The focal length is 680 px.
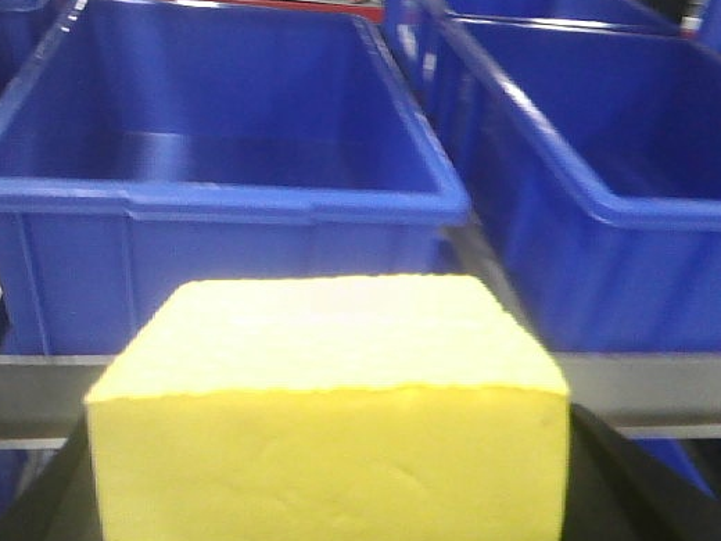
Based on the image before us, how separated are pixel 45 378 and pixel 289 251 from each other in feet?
0.738

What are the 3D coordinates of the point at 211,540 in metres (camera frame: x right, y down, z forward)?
(-0.018, 0.032, 0.080)

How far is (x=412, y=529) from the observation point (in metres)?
0.083

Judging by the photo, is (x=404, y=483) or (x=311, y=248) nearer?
(x=404, y=483)

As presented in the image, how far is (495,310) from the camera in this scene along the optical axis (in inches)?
3.93

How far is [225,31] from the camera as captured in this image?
0.881 meters

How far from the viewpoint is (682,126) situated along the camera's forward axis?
3.090ft

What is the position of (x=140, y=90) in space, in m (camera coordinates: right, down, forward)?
(-0.285, -0.233, 0.881)

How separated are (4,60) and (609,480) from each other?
0.815m

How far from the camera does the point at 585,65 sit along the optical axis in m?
0.968

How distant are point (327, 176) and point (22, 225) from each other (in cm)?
46.1

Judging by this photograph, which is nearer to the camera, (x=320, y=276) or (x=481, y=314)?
(x=481, y=314)

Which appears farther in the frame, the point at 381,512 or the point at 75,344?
the point at 75,344

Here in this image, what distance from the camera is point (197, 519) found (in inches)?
3.12

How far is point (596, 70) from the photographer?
971mm

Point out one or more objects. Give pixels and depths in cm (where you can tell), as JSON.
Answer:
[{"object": "glossy plastic bin", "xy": [208, 193]}, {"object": "yellow foam block", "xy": [329, 430], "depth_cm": 7.7}]

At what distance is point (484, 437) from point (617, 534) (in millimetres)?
22

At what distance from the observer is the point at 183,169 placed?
80.1 centimetres
